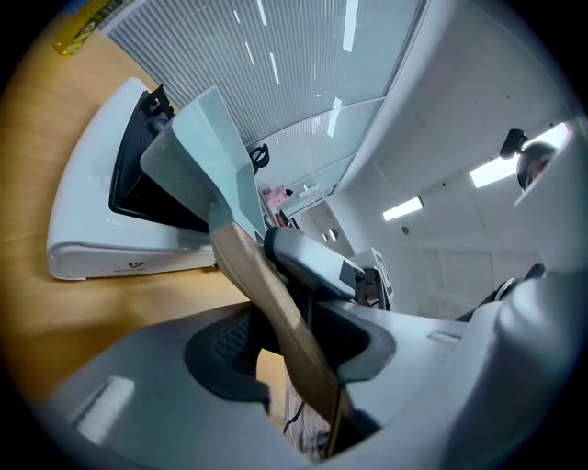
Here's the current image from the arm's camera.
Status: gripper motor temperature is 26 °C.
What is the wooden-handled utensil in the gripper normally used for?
Turning or scraping food while cooking.
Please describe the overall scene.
A gripper holds a wooden-handled utensil with a pale, flat head above a light wooden tabletop. A white device with a dark recess rests on the table, and a bright room with a ribbed, reflective partition and ceiling lights is visible beyond it. The view is strongly distorted by a wide-angle lens and appears tilted.
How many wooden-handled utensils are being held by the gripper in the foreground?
There is one wooden-handled utensil in the gripper.
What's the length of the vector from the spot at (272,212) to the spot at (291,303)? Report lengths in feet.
5.2
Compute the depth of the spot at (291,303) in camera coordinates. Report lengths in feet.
0.3
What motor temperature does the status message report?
The reported gripper motor temperature is 26 °C.
